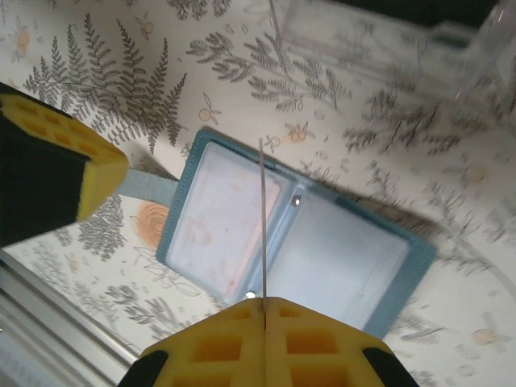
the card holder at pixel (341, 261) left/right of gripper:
Right.
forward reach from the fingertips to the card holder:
7 cm.
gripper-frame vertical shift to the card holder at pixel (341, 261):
3 cm down.
